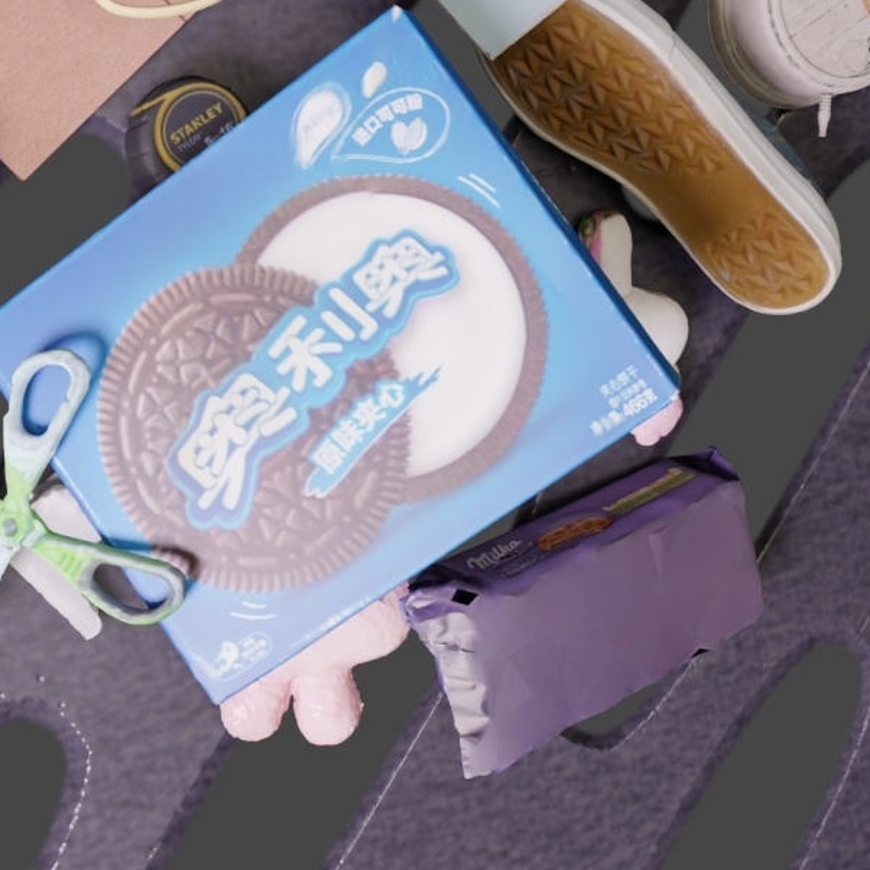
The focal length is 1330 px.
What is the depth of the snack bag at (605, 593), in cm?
66.0
